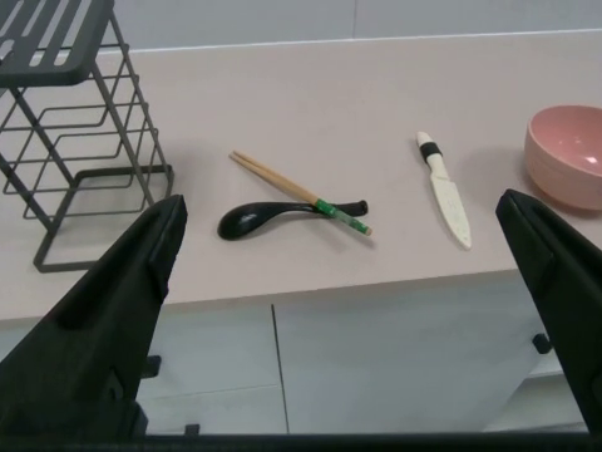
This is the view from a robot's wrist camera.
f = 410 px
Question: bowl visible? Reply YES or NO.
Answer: YES

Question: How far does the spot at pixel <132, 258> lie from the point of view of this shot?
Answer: Roughly 10.2 cm.

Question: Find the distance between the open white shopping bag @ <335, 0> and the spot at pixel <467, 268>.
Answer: I can't spot any open white shopping bag.

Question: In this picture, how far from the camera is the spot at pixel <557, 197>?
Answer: It's about 44.2 cm away.

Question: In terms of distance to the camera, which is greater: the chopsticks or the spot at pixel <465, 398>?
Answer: The spot at pixel <465, 398> is further away.

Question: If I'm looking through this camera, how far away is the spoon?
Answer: Its depth is about 43.3 cm.

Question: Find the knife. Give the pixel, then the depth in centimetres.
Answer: <445, 188>, 47.5 cm

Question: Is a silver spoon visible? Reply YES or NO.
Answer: NO

